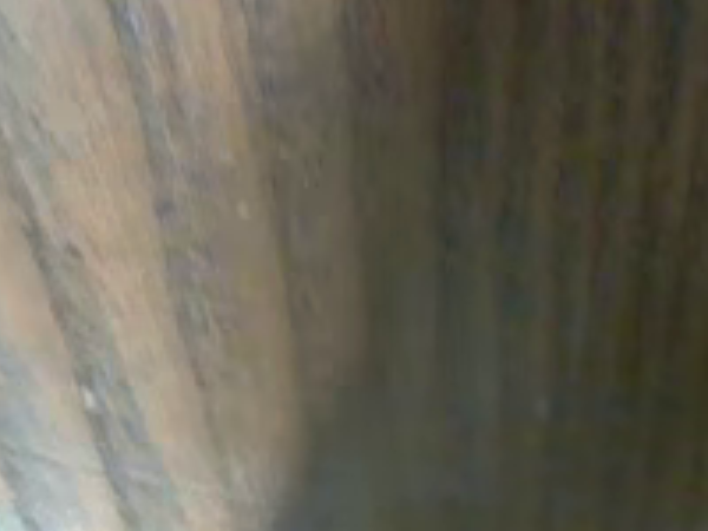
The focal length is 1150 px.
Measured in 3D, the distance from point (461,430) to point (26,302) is 1.3 inches.
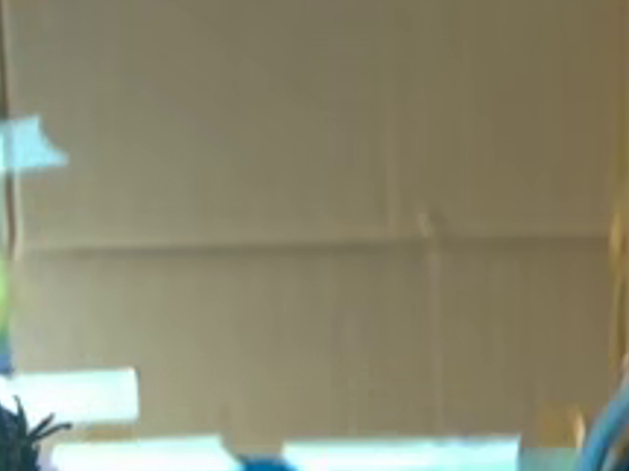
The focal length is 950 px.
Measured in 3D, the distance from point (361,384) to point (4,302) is 14.3 inches.
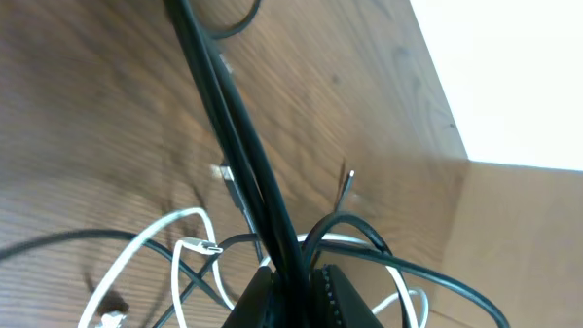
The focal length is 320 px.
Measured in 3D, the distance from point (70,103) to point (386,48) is 15.5 inches.
